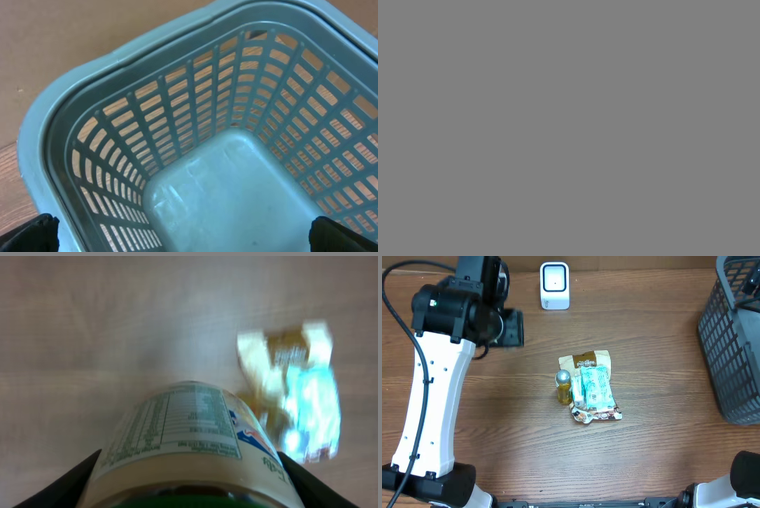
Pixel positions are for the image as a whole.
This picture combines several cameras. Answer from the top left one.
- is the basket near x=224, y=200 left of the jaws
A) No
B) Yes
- A)
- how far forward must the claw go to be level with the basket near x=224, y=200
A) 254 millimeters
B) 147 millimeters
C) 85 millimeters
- A)
